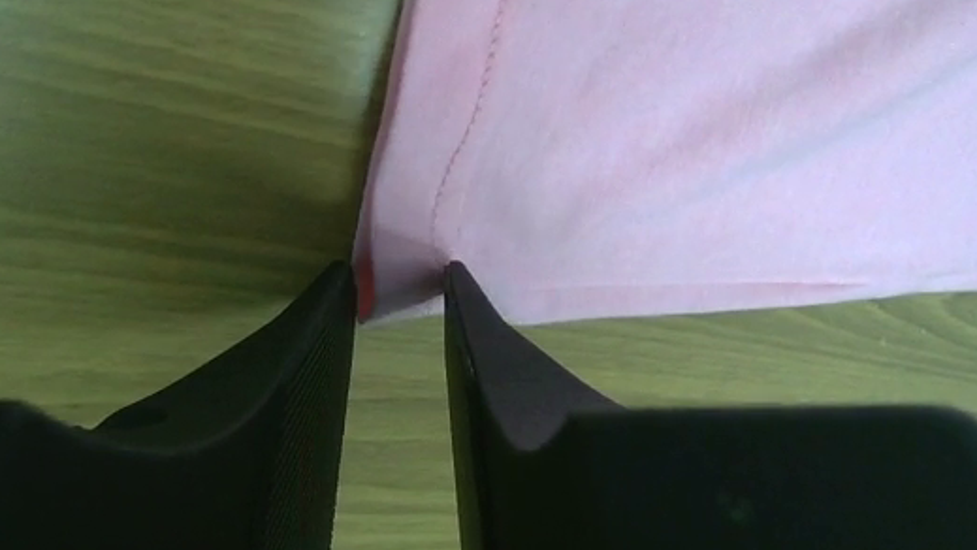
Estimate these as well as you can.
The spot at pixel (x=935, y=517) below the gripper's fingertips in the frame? Yes.
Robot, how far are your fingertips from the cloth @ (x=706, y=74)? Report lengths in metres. Around 0.077 metres, I'd say.
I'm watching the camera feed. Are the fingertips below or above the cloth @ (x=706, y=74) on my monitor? In the 2D image, the fingertips are below the cloth @ (x=706, y=74).
